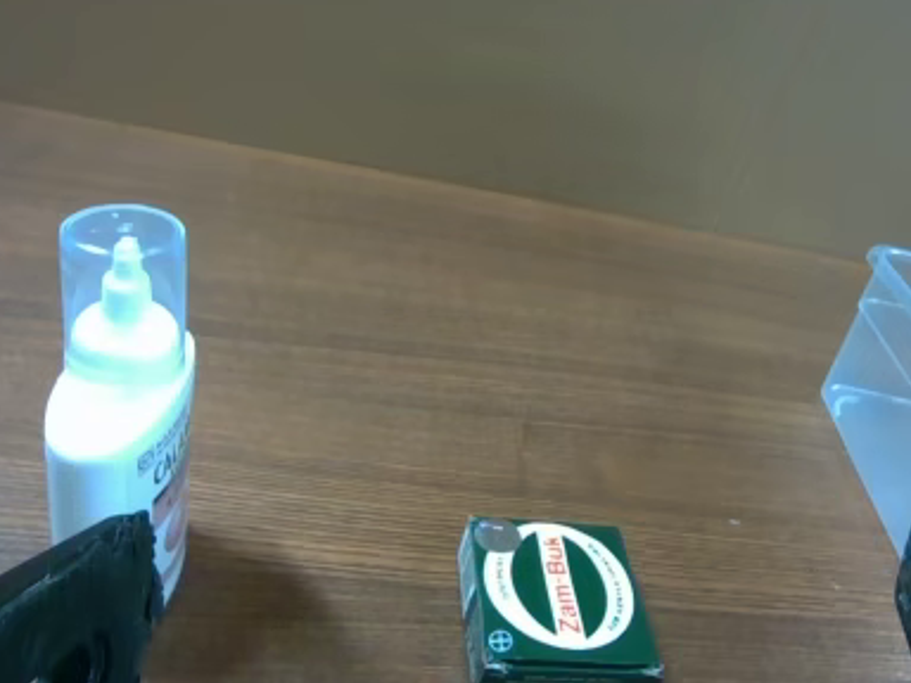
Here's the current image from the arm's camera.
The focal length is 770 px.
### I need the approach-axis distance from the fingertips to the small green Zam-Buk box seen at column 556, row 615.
~4.4 inches.

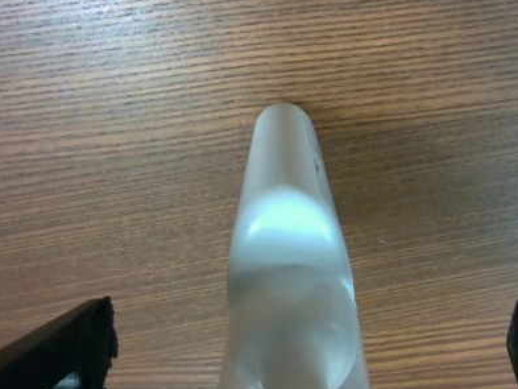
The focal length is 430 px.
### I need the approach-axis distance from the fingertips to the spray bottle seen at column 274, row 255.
~0.3 inches.

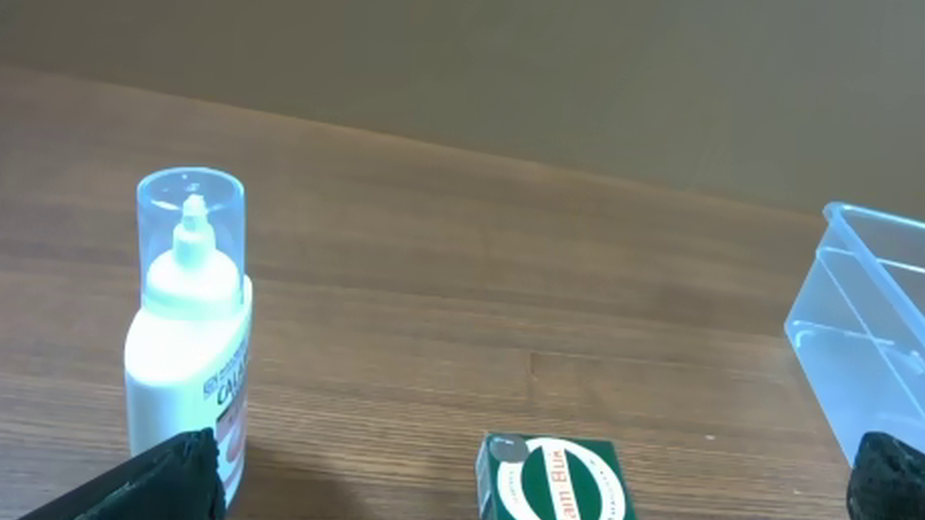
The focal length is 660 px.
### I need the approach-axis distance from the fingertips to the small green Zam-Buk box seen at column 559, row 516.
~4.4 inches.

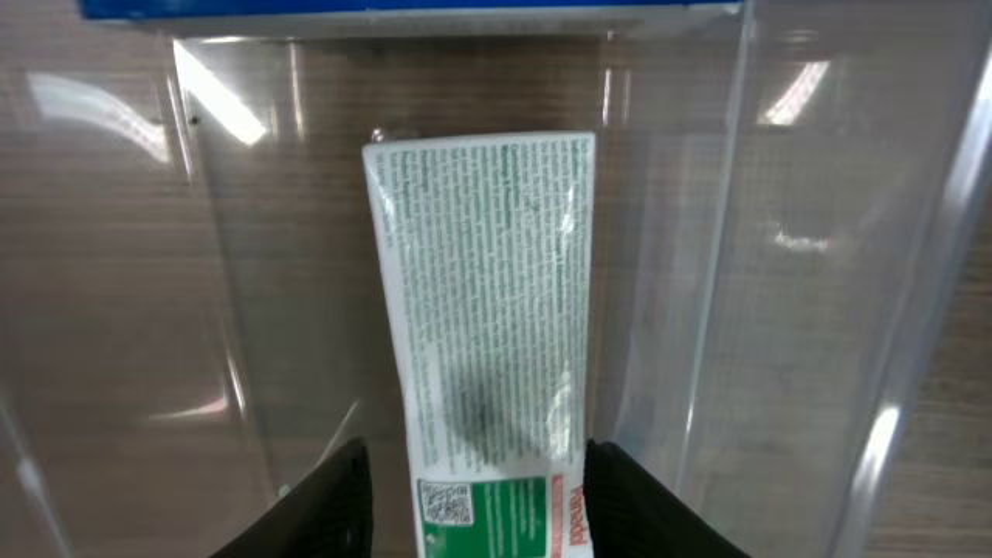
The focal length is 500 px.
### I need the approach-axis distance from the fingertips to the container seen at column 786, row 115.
~2.7 inches.

